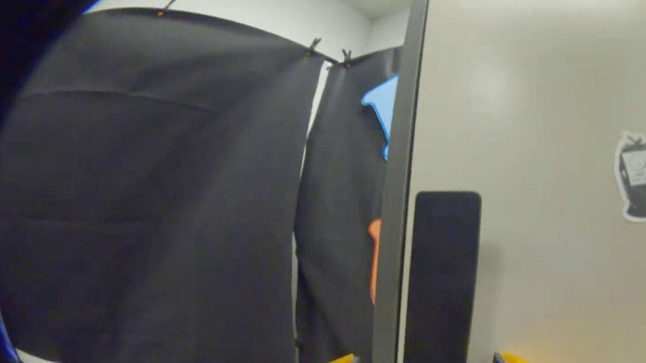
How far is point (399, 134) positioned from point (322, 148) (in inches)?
29.91

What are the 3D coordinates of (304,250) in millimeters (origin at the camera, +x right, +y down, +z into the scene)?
(-62, 235, 893)

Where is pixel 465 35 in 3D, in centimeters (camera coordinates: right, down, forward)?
(9.2, -13.5, 18.6)

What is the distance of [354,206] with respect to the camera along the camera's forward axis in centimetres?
83.1

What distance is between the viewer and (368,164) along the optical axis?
83.8 cm

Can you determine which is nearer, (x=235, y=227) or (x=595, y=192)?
(x=595, y=192)

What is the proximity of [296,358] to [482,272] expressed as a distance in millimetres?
980

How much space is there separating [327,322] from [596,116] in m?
0.90

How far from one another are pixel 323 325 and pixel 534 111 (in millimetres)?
901

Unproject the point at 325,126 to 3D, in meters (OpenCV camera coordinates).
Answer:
(0.001, -0.205, 0.964)

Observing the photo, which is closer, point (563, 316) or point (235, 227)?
point (563, 316)

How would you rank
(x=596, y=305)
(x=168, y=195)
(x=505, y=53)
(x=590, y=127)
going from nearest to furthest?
1. (x=596, y=305)
2. (x=590, y=127)
3. (x=505, y=53)
4. (x=168, y=195)

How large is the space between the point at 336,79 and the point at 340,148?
317 mm

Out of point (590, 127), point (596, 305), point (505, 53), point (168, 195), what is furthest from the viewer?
point (168, 195)

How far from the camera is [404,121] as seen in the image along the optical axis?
0.19m

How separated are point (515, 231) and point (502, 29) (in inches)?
6.80

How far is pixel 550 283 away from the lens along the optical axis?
0.10m

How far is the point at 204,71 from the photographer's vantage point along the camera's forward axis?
2.411ft

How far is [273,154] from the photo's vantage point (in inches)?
33.31

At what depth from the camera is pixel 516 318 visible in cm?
11.1

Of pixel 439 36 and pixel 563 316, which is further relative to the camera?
pixel 439 36

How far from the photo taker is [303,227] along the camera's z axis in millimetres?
905

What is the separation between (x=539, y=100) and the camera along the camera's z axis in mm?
136
